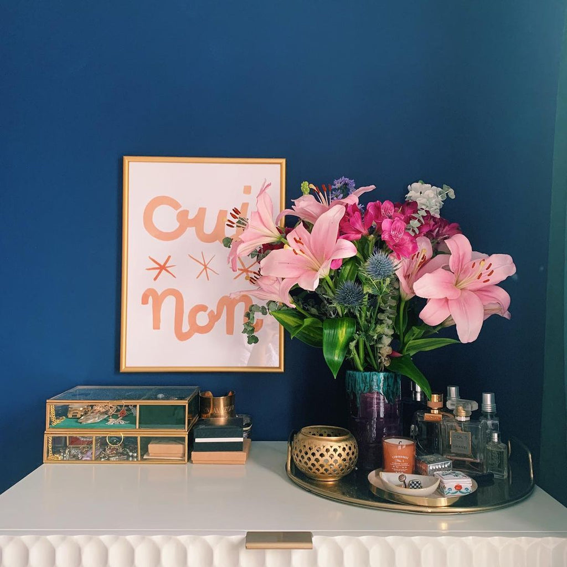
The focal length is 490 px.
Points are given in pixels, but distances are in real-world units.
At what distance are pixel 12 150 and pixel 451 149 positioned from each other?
45.4 inches

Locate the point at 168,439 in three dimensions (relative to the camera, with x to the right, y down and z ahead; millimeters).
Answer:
(-257, 346, 1091)

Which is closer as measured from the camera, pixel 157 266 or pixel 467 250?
pixel 467 250

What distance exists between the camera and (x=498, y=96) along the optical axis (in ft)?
4.24

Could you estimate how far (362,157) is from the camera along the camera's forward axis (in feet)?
4.24

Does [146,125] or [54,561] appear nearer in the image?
[54,561]

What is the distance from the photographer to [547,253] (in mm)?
1256

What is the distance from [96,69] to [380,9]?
0.77 metres

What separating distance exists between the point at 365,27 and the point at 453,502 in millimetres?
1150

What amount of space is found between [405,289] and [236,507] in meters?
0.52

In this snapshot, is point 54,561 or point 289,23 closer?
point 54,561

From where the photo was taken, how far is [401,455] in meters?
0.94

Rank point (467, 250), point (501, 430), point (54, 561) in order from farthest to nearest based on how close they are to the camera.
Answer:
1. point (501, 430)
2. point (467, 250)
3. point (54, 561)

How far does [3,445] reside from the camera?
49.5 inches

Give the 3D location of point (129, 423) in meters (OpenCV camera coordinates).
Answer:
(-0.34, 0.31, 1.10)

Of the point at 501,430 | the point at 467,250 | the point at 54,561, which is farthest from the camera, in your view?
the point at 501,430

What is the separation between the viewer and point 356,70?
130 cm

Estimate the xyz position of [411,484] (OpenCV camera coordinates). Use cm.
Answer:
(23, 36, 89)

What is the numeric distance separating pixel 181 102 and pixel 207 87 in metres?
0.08

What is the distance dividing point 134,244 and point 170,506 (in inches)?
26.2

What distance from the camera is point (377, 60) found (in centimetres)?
130

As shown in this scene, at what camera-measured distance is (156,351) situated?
4.11 ft

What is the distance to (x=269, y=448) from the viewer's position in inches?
47.5
